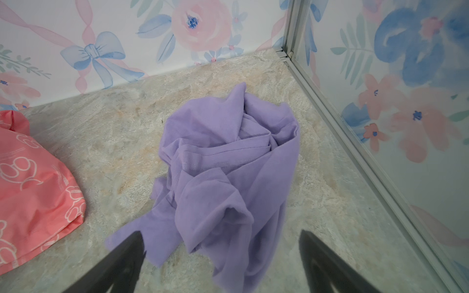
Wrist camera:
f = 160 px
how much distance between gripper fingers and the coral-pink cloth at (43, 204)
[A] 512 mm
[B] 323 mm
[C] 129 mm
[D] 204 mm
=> [B]
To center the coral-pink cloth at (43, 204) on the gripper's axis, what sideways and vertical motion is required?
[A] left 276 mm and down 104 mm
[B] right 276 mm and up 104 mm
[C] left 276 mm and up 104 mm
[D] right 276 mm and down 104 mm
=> [A]
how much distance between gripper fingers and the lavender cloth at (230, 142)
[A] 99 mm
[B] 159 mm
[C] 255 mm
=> [B]
